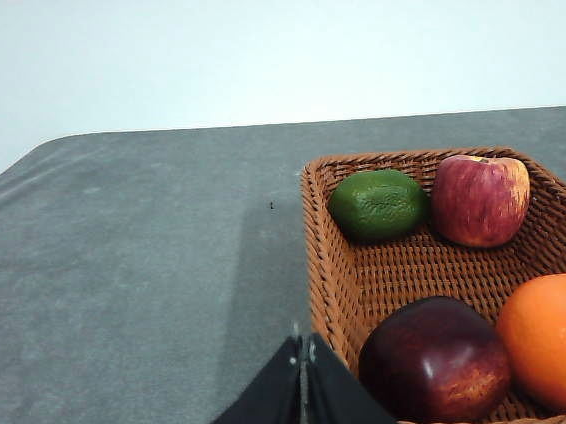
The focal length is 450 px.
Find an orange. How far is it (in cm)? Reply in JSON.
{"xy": [560, 341], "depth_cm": 20.7}
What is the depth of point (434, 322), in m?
0.209
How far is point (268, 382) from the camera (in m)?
0.098
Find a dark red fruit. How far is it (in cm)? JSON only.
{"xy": [435, 361], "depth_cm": 19.7}
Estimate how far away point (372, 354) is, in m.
0.216
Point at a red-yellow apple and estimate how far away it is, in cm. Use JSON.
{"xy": [482, 198], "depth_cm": 33.0}
